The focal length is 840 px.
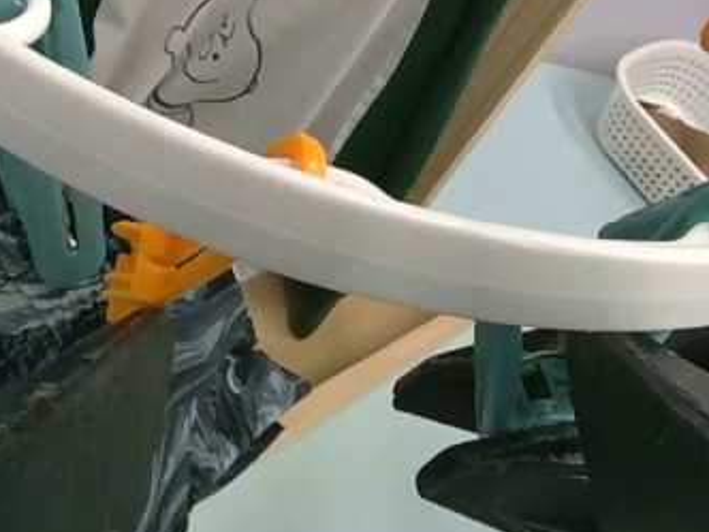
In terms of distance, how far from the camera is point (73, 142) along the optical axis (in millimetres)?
106

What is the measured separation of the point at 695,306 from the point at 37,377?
0.10 metres

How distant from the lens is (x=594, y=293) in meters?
0.12

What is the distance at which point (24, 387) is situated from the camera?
108mm

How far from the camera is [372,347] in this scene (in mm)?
658

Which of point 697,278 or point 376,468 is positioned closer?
point 697,278

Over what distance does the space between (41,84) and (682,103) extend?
106.4 centimetres

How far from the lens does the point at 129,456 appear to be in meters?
0.13

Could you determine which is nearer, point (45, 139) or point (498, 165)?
point (45, 139)

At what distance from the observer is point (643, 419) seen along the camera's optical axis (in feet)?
0.36

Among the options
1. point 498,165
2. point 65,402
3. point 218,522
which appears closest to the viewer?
point 65,402

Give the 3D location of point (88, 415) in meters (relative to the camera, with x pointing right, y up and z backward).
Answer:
(-0.035, -0.020, -0.113)

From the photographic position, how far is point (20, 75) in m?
0.10

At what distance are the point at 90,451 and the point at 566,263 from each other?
70 millimetres

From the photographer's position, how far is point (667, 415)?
101 mm

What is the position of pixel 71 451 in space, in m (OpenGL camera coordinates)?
(-0.035, -0.023, -0.107)

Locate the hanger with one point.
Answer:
[329, 212]

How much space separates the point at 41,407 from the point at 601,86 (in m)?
1.05
